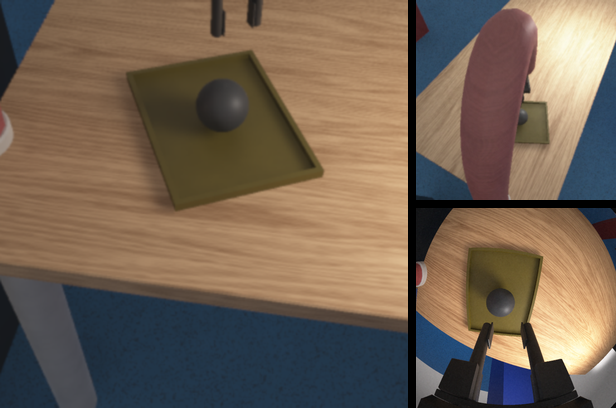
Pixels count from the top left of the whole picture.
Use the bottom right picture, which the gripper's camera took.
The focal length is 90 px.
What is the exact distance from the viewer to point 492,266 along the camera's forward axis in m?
0.203

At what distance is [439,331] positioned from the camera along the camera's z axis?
1.290 meters

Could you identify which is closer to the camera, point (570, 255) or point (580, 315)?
point (570, 255)

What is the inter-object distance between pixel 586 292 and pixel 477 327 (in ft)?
1.318

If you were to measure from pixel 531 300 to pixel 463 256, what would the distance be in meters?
0.222

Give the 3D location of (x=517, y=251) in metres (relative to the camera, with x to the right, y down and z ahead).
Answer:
(0.007, -0.134, 0.186)

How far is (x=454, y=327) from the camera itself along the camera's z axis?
0.864 feet

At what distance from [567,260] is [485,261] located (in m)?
0.230

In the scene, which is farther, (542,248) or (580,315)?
(580,315)

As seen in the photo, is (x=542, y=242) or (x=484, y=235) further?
(x=542, y=242)

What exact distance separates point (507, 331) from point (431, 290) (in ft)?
0.967

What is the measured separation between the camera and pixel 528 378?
0.942m

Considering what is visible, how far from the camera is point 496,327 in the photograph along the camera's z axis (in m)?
0.274

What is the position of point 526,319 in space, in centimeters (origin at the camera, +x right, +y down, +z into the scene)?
(3.2, 3.3, 27.2)

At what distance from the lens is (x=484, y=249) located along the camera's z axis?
175mm

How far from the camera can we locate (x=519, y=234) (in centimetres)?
17.8

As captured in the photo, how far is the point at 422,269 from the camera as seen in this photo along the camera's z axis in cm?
15.0
